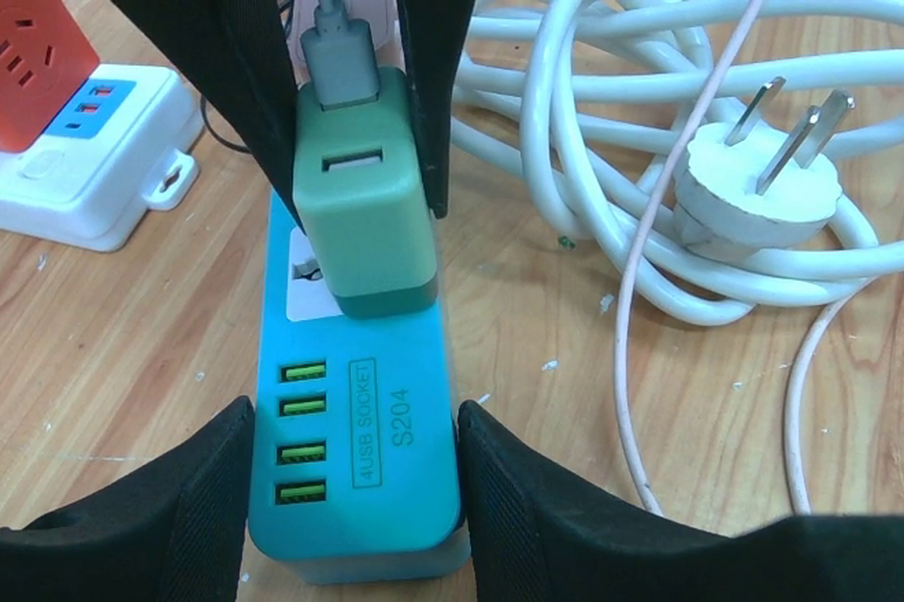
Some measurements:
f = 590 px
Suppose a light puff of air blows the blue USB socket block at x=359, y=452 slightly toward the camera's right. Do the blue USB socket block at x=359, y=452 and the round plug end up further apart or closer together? closer together
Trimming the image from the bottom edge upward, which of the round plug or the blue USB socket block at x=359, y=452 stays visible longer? the round plug
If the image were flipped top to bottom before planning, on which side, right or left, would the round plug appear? right
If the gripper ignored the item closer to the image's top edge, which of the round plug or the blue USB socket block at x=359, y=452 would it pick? the blue USB socket block
